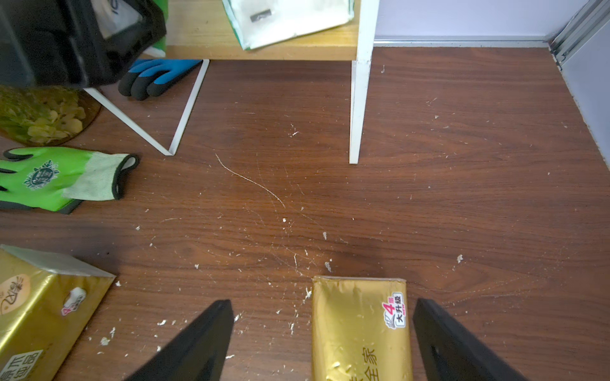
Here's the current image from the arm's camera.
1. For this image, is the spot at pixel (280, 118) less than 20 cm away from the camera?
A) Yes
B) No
B
